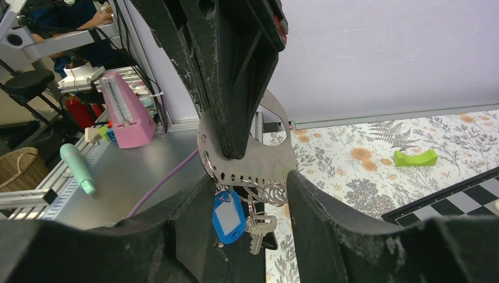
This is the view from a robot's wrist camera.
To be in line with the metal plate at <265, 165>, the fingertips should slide 11 mm right.
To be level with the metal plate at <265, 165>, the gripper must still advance 24 mm.
